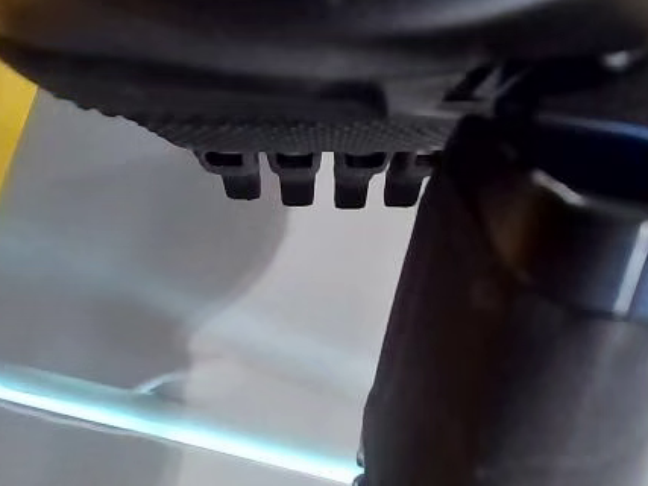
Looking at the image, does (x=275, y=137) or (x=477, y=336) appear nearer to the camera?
(x=477, y=336)

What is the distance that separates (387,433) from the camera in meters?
0.067

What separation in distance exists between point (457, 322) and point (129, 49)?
0.049 meters

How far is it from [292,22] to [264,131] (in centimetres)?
2.7

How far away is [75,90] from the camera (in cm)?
5.7

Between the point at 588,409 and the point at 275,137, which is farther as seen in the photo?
the point at 275,137

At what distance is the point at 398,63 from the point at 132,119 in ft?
0.127

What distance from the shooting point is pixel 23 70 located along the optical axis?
5.6cm

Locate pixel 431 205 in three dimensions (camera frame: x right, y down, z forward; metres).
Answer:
(0.015, -0.005, 0.063)

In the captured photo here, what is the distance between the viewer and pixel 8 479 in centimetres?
17.7

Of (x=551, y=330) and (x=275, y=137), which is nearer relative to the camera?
(x=551, y=330)

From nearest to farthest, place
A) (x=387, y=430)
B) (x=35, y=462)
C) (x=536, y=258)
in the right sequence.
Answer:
1. (x=536, y=258)
2. (x=387, y=430)
3. (x=35, y=462)

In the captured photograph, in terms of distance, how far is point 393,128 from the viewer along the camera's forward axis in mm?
66

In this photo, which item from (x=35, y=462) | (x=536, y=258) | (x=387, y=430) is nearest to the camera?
(x=536, y=258)

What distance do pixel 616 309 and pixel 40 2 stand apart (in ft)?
0.217

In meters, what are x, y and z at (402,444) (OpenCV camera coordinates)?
(0.011, 0.028, 0.063)

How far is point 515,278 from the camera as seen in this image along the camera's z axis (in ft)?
0.156

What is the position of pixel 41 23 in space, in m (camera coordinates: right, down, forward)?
(-0.030, -0.024, 0.050)

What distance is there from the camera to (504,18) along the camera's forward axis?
0.047m

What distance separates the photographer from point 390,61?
0.051m

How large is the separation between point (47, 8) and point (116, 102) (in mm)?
13

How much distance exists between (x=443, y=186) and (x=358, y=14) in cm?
2.4

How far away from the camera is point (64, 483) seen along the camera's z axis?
5.88 inches
